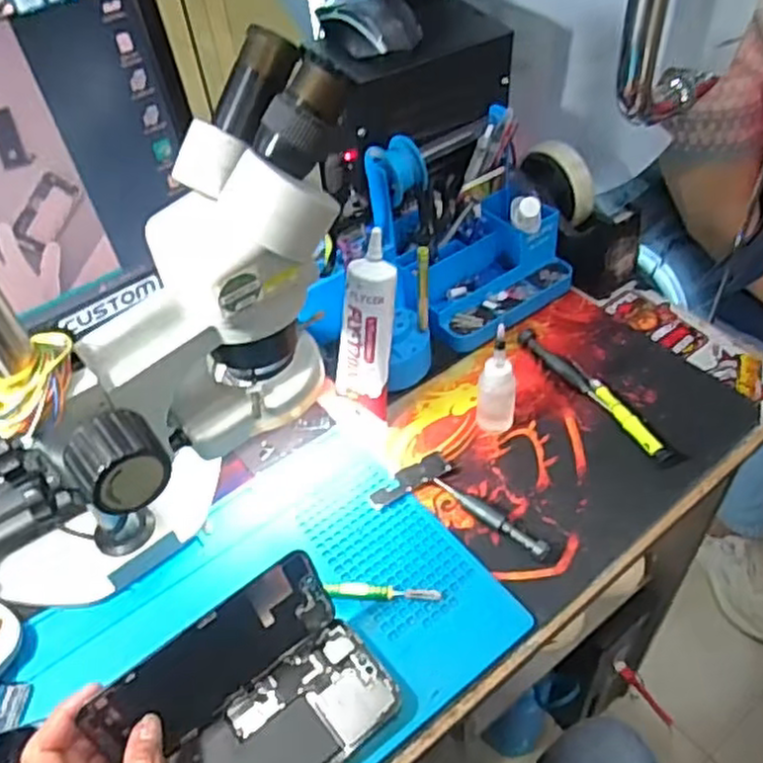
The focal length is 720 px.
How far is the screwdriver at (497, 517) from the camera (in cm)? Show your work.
Edge pixels: (433, 479), (548, 555)
True span parallel to the image plane ≈ 10.4 cm
Span in the image = sqrt((548 - 433)^2 + (555 - 479)^2) = 138 px
Depth = focal length * true span / span in the image = 720 * 10.4 / 138 = 54.3 cm
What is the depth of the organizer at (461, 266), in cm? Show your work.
Edge pixels: (418, 150), (330, 372)
True span parallel to the image plane ≈ 21.6 cm
Span in the image = sqrt((418 - 330)^2 + (372 - 150)^2) = 239 px
Depth = focal length * true span / span in the image = 720 * 21.6 / 239 = 65.1 cm
